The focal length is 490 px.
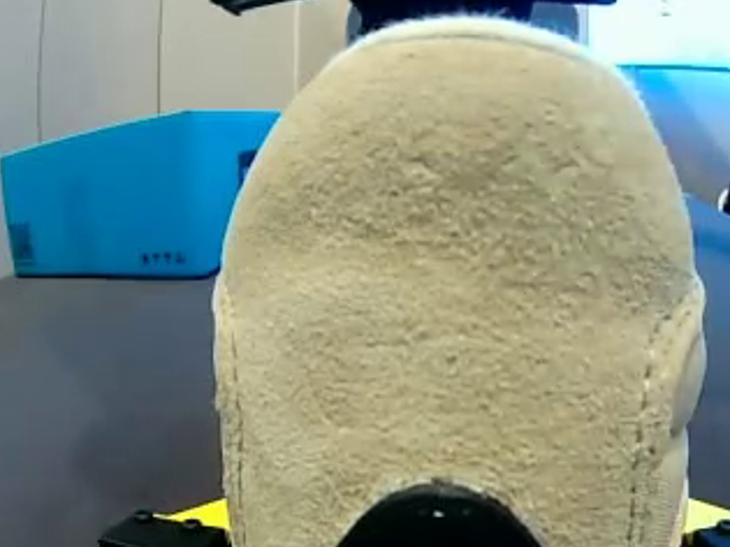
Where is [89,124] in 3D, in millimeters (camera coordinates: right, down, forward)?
(-1313, -695, 1955)

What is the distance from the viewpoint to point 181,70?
236.3 centimetres

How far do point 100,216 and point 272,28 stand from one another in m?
2.57

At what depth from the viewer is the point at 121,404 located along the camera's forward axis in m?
0.21

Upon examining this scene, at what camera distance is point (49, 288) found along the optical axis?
0.42 m

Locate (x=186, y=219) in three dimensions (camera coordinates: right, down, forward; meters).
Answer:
(-0.153, -0.047, 0.397)

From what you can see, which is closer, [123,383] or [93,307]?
[123,383]

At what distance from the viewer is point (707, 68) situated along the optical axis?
1.35 meters

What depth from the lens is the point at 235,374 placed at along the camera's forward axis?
0.206 ft

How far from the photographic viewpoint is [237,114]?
444mm

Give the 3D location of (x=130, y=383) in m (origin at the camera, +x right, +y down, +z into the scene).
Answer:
(-0.125, 0.054, 0.233)

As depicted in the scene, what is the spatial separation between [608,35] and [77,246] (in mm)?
2025

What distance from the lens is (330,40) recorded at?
2.58 m

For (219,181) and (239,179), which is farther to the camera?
(239,179)

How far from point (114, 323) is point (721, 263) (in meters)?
0.53

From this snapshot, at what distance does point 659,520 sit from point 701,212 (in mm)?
804

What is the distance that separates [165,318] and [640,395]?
1.059 feet

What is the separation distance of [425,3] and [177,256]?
0.34 m

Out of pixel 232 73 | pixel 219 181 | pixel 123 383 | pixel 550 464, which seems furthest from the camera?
pixel 232 73

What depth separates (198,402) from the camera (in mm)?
214

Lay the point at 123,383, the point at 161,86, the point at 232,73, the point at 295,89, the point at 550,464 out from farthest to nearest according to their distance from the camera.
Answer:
the point at 295,89 → the point at 232,73 → the point at 161,86 → the point at 123,383 → the point at 550,464

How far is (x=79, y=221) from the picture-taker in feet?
1.40

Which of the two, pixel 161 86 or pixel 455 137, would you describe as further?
pixel 161 86
